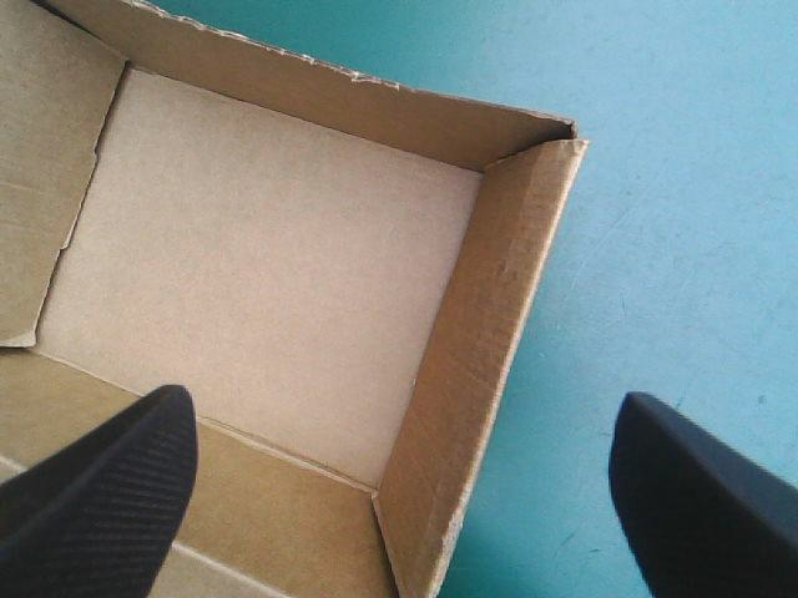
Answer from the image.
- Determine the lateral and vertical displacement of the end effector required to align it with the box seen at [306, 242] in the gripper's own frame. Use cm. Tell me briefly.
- Go 5.2 cm left and 3.2 cm down.
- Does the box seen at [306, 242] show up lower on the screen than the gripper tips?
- No.
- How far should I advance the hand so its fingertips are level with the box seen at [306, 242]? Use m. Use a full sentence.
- The approach-axis offset between the TCP and the box seen at [306, 242] is 0.217 m.
